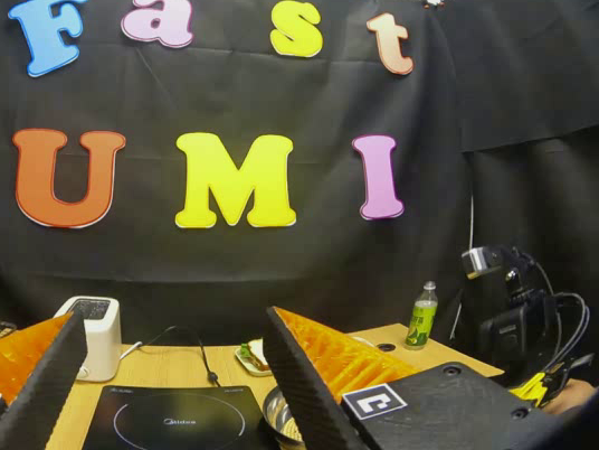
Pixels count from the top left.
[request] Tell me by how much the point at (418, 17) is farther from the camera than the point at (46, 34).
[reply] 50.3 cm
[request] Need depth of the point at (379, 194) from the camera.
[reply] 111.7 cm
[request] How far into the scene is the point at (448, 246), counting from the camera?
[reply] 117.7 cm
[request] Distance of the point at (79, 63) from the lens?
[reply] 76.8 cm
